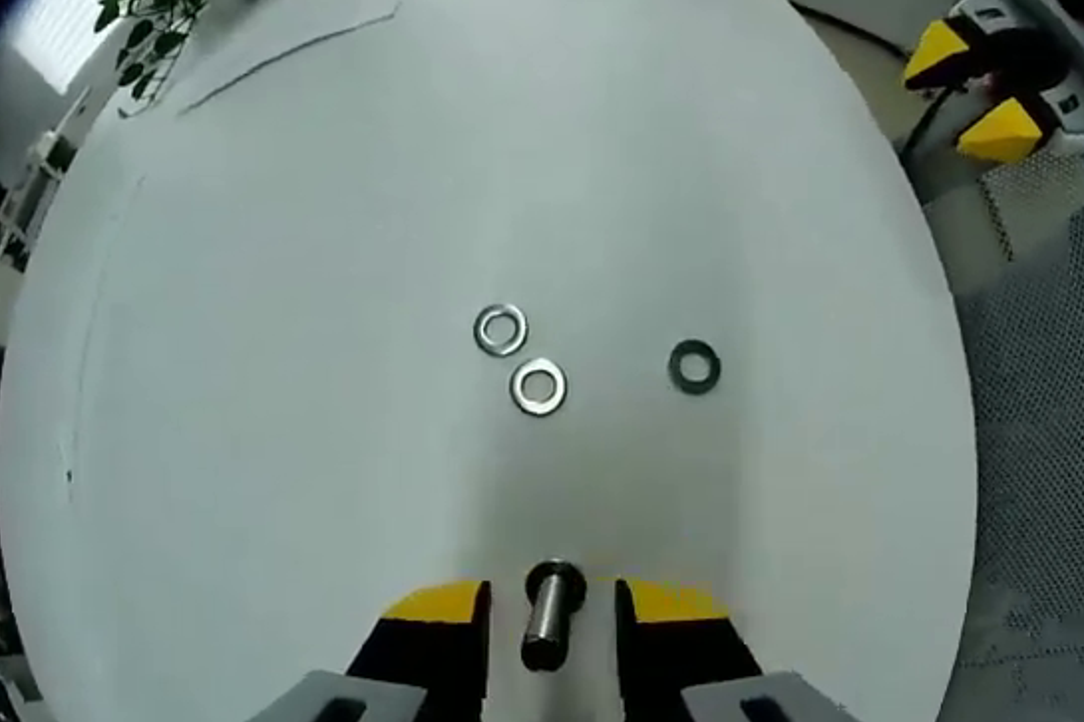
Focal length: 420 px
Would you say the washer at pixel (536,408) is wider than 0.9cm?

yes

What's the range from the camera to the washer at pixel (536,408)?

roughly 14.4cm

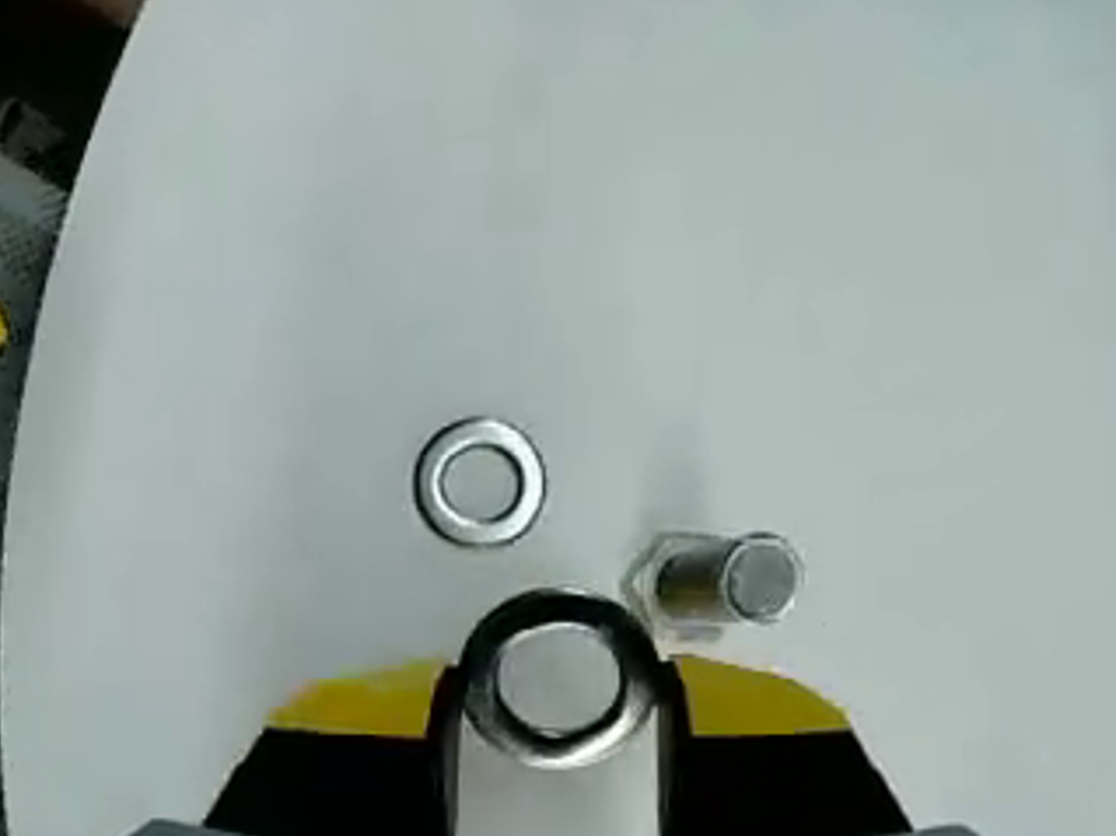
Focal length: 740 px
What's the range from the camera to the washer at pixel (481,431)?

roughly 20.9cm

